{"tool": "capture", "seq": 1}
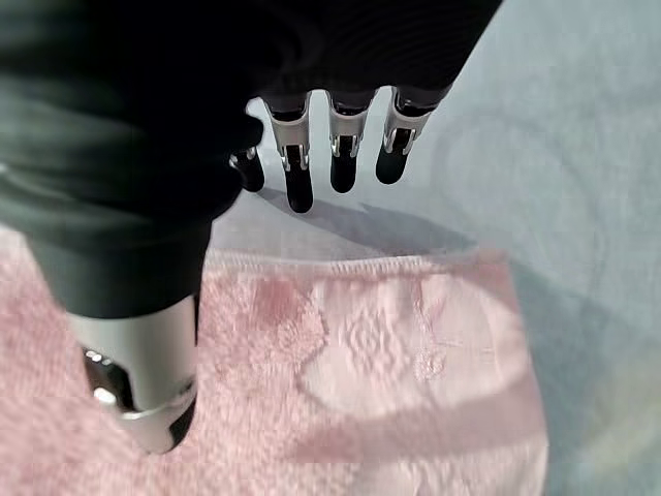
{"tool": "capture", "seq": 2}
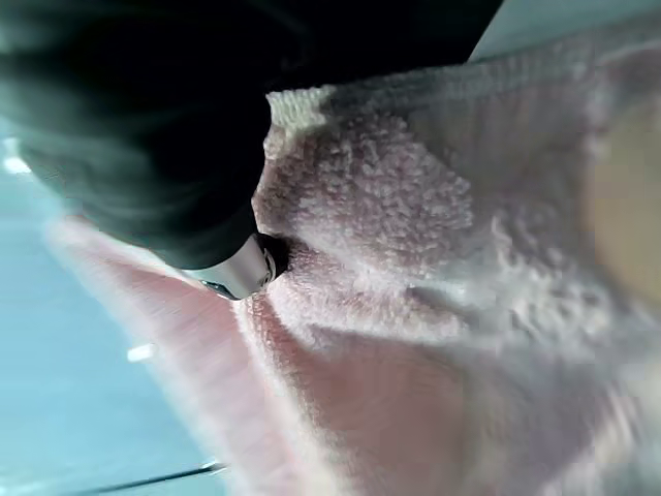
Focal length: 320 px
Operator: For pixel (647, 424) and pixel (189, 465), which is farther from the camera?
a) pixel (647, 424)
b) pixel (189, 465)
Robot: b
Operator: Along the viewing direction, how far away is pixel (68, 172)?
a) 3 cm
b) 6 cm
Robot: b
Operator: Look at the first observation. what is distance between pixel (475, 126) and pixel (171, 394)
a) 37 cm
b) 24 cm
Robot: b
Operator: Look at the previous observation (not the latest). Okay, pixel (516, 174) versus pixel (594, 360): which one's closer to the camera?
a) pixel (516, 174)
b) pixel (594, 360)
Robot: a
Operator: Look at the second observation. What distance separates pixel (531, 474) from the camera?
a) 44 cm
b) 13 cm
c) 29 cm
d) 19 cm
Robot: d
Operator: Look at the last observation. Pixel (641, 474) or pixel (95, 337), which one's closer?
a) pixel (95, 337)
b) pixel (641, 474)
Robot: b
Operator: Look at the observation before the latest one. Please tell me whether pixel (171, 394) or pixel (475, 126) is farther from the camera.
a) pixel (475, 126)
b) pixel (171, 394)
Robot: a
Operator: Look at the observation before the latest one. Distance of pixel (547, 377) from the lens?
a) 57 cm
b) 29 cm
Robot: b
